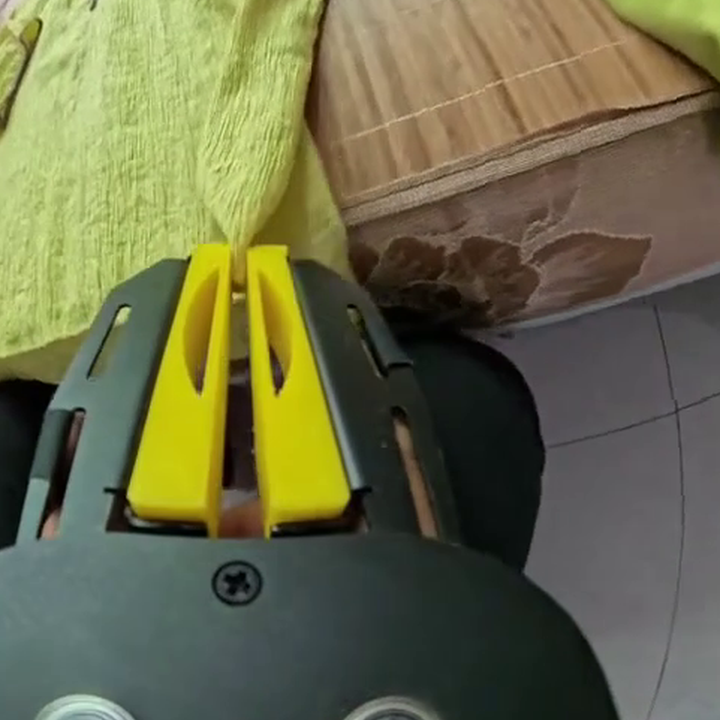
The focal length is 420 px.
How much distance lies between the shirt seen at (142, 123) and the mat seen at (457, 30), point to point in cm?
Approx. 28.1 centimetres.
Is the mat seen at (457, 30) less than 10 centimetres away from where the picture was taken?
Nope.
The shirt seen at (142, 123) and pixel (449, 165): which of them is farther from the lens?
The shirt seen at (142, 123).
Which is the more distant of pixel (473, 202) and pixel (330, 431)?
Pixel (473, 202).
